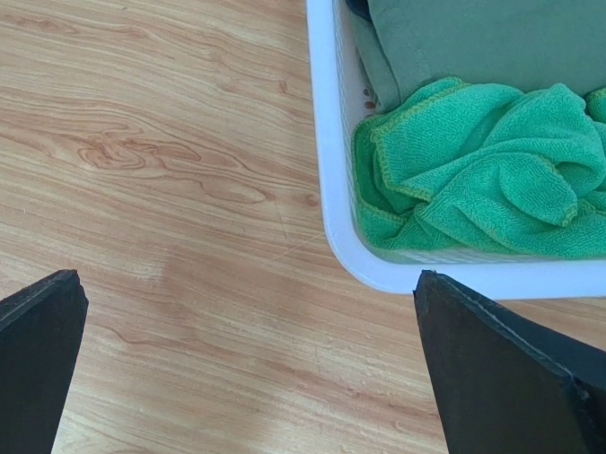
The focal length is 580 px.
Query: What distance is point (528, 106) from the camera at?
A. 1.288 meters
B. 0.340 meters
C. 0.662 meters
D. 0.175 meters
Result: B
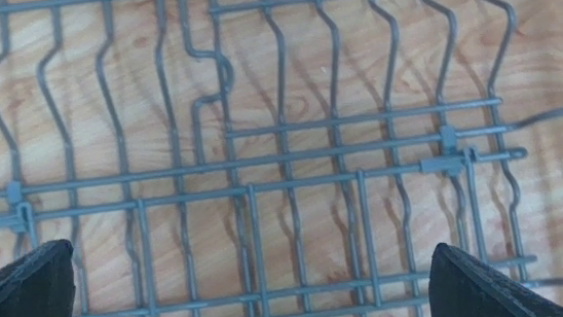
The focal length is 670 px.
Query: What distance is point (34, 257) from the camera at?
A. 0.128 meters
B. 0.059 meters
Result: A
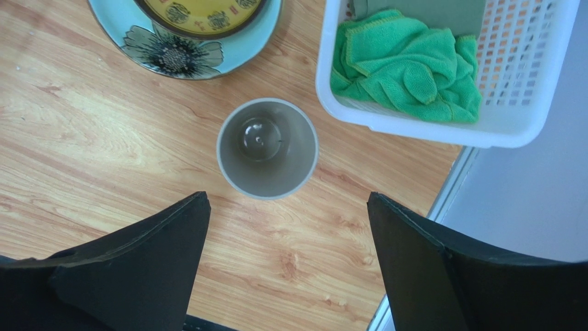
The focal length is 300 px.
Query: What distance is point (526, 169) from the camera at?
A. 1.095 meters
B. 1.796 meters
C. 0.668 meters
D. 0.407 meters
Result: D
